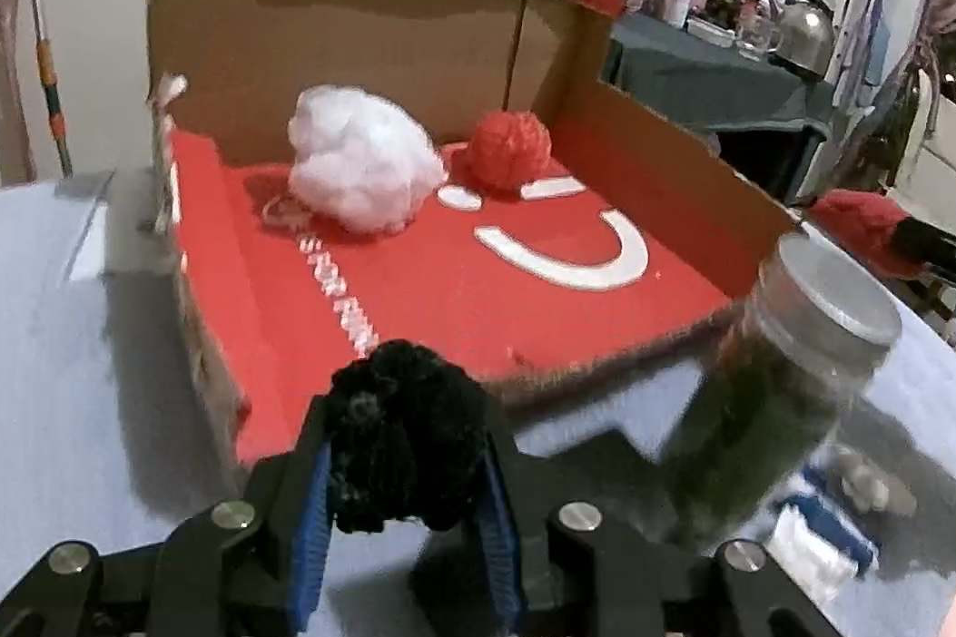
> To set a block down between the red knitted ball located at (508, 150) and the white fluffy ball located at (357, 171) in the image, which side of the white fluffy ball located at (357, 171) should it go on, right or left?
Options: left | right
right
> In image terms, which way, left or right, should the gripper shift to go from the white fluffy ball located at (357, 171) over to the red knitted ball located at (508, 150)?
Options: right | left
right
> If this photo were flipped upside down, would the white fluffy ball located at (357, 171) appear below the black fluffy pom-pom?
Options: no | yes
yes
> Would the part of the open cardboard box located at (330, 42) be in the half of this photo touching the neighbouring image if the neighbour went on the left?
Options: yes | no
yes
> If a gripper carried one of them right in front of its camera, which would leave less of the scene visible, the white fluffy ball located at (357, 171) or the black fluffy pom-pom?
Options: the black fluffy pom-pom | the white fluffy ball
the white fluffy ball
